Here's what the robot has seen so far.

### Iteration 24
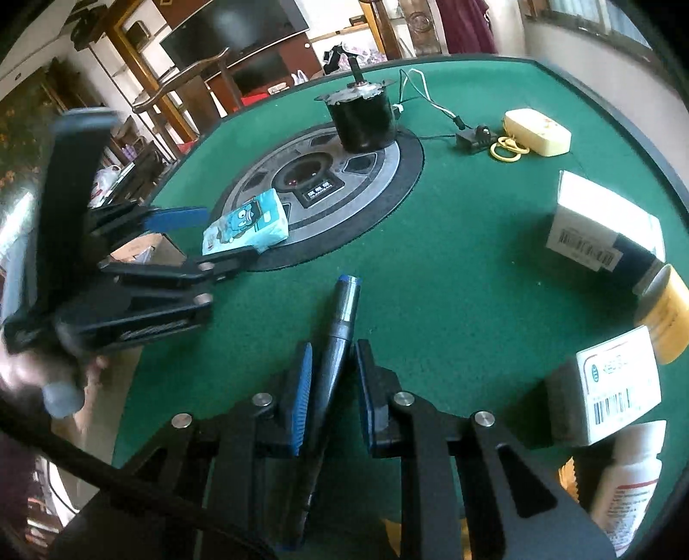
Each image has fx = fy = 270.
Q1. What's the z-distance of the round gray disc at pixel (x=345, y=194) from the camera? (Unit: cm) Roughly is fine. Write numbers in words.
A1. Twenty centimetres.

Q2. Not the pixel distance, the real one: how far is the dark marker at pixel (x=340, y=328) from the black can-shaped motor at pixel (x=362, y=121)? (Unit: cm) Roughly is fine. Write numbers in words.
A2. Eighteen centimetres.

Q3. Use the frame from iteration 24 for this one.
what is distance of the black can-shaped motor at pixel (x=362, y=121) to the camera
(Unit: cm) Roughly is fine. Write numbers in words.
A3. Twenty centimetres.


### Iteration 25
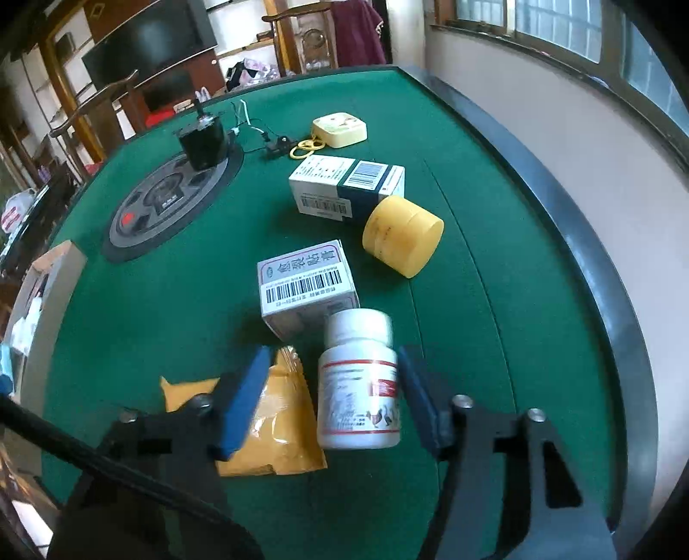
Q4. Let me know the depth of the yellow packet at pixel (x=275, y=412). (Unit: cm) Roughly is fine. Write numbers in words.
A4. Eleven centimetres.

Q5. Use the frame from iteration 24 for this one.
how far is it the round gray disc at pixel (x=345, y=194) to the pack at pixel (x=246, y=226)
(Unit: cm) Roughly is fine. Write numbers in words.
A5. Eight centimetres.

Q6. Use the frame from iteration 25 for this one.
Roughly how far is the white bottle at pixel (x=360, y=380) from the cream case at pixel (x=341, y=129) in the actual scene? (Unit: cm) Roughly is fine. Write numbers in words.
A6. Twenty-six centimetres.

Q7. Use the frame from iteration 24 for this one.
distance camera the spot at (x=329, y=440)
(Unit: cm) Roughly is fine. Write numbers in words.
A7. Eleven centimetres.

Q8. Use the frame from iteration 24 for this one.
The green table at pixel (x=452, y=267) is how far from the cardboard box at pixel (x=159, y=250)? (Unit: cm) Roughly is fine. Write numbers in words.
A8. Twenty-five centimetres.

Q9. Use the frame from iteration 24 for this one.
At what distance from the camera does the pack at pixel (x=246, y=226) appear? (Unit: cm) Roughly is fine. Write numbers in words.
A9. Nineteen centimetres.

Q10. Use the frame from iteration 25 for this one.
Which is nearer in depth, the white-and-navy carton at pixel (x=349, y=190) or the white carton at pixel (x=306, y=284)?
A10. The white carton.

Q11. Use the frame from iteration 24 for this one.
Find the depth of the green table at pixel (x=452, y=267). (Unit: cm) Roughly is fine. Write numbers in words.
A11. Thirteen centimetres.

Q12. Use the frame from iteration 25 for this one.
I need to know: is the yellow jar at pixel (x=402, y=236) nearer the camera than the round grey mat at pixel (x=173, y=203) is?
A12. Yep.

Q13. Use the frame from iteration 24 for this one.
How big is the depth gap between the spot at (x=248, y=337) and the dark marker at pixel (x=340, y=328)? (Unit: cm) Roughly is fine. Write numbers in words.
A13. Three centimetres.

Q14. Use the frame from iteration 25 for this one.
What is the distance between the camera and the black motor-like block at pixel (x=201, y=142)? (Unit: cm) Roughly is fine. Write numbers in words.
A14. Twenty-six centimetres.

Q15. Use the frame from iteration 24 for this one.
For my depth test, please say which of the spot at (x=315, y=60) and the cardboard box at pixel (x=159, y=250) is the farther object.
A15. The spot at (x=315, y=60).

